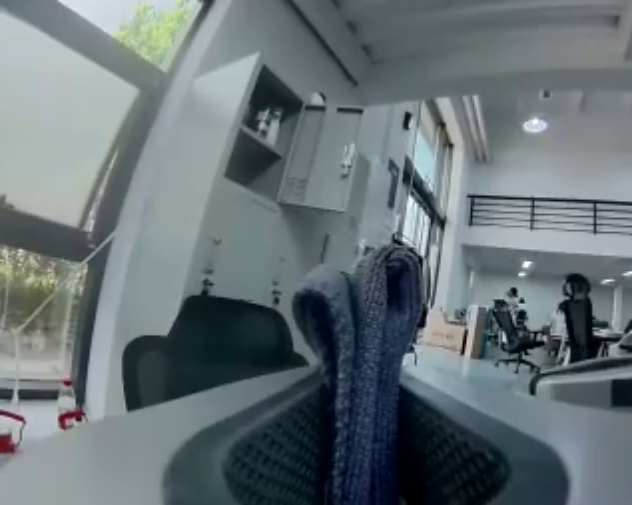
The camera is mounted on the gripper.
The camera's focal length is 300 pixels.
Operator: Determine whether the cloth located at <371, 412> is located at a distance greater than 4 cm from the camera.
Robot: yes
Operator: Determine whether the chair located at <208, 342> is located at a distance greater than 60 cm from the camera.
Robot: yes
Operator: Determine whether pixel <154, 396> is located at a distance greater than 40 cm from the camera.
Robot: yes
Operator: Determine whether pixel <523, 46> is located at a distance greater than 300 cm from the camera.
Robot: no
